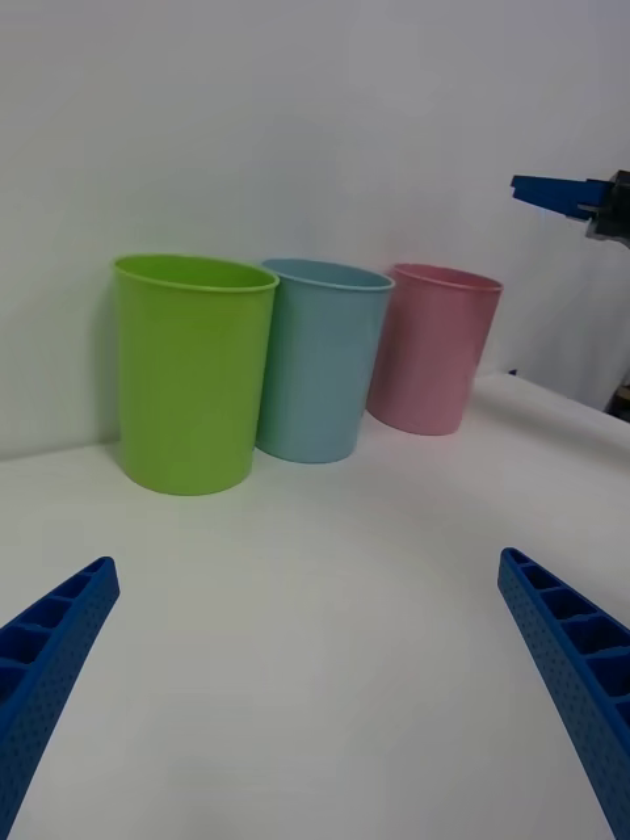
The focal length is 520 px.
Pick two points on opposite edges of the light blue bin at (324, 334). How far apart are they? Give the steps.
Real span ≈ 24.9 cm
Opposite edges: (320, 462), (329, 262)
Apparent span = sqrt((329 - 320)^2 + (462 - 262)^2) = 200 px
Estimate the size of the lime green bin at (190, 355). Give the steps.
Real span ≈ 25.2 cm
Opposite edges: (196, 257), (196, 494)
Apparent span = 494 - 257 = 237 px
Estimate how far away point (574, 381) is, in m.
1.296
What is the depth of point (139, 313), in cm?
45.2
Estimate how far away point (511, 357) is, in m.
1.042
